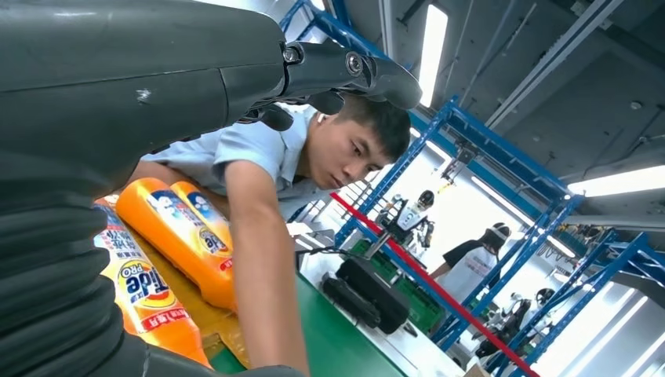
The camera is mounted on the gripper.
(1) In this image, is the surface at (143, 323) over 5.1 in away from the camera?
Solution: Yes.
